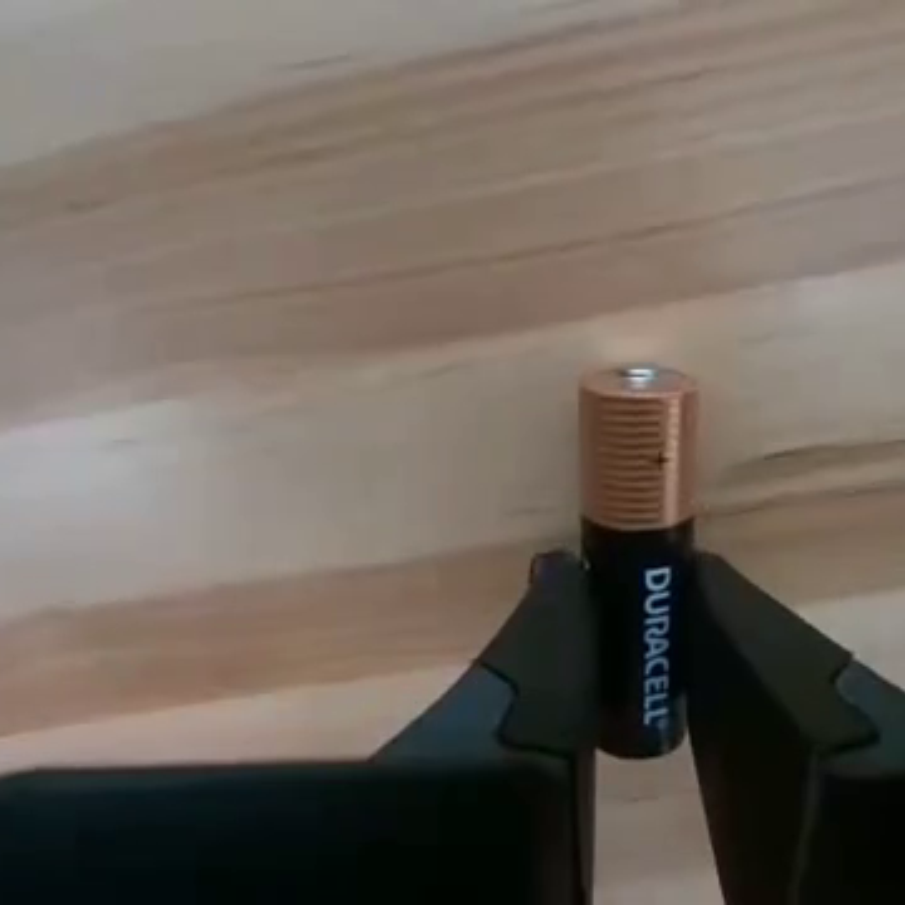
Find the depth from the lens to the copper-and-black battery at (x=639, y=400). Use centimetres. ~9 centimetres
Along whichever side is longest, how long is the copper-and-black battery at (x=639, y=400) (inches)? ~2 inches
